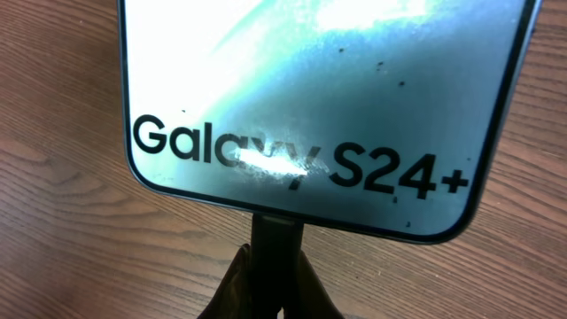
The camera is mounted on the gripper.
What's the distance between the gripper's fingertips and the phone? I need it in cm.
Approx. 5.9 centimetres
